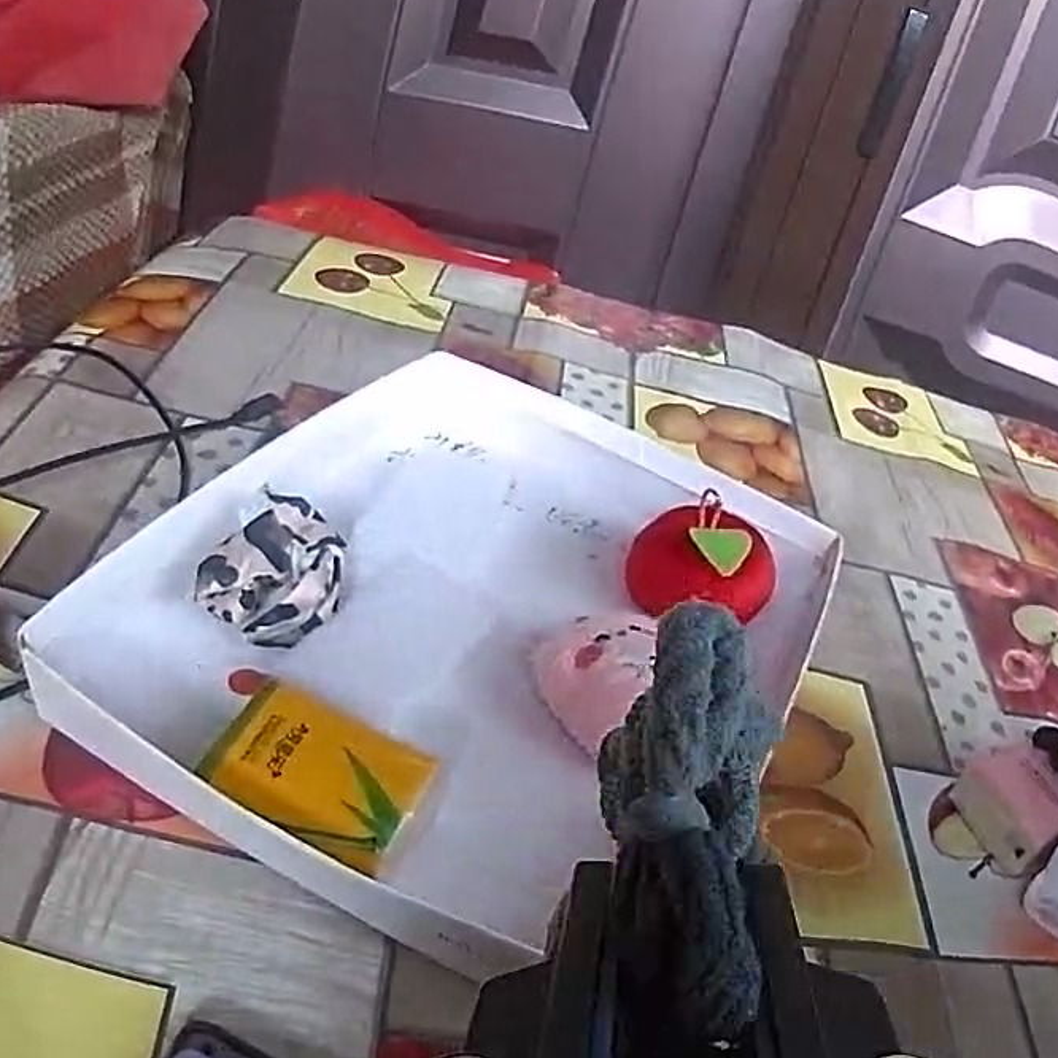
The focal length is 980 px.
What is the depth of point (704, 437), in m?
0.629
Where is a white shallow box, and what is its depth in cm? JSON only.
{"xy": [485, 501], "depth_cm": 49.4}
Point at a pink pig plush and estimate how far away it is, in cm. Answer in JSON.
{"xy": [590, 674], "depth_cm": 37.1}
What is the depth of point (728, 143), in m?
0.858
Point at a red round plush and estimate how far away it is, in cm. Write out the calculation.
Pixel: (669, 566)
Edge pixels: (630, 550), (774, 560)
Size in the image = √((774 - 630)² + (560 - 550)²) = 144 px
True size ≈ 6.8 cm
Distance = focal length × true size / size in the image = 980 × 6.8 / 144 = 46.3 cm
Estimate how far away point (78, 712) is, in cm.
29.2
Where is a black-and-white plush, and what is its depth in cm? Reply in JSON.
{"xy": [272, 580], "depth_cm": 36.2}
